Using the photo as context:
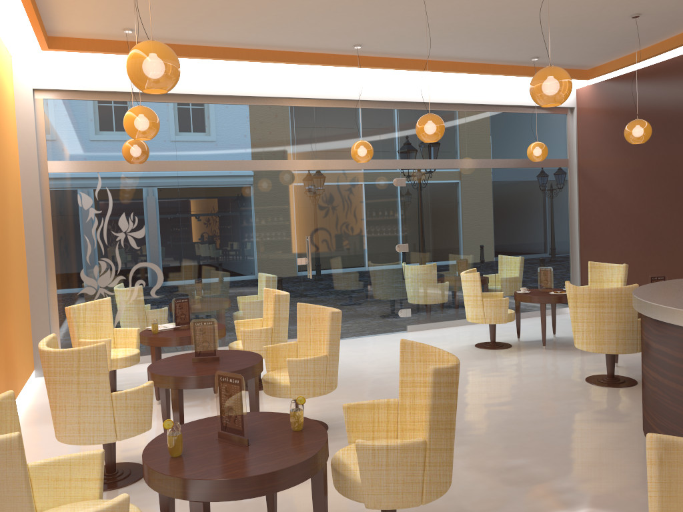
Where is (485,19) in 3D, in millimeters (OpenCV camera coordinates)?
(1672, -2751, 6882)

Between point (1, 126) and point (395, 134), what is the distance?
5186 mm

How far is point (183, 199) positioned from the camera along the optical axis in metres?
7.85

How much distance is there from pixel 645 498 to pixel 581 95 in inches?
312

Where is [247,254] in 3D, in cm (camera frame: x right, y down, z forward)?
(-130, -2, 819)

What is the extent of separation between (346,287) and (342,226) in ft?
2.97

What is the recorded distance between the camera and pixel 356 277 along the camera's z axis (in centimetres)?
877

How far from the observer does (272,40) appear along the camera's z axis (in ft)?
23.9

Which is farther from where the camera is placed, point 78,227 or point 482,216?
point 482,216

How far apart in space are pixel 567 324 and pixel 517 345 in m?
1.77

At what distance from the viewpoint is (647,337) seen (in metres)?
4.03

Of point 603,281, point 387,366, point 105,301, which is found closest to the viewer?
point 105,301

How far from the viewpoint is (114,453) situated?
13.5 feet

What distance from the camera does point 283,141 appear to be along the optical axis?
8.32m

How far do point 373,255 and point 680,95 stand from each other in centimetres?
478

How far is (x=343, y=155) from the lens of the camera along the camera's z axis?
8.63 m

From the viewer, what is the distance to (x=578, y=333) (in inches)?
230

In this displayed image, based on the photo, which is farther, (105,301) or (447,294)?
(447,294)

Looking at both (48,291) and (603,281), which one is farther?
(603,281)

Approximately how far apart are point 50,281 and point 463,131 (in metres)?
6.32

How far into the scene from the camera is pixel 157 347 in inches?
229

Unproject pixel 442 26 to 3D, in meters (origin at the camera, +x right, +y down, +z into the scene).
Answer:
(1.20, -2.74, 7.05)

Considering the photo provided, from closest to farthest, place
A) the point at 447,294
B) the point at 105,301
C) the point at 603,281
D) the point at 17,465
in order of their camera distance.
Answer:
the point at 17,465
the point at 105,301
the point at 603,281
the point at 447,294
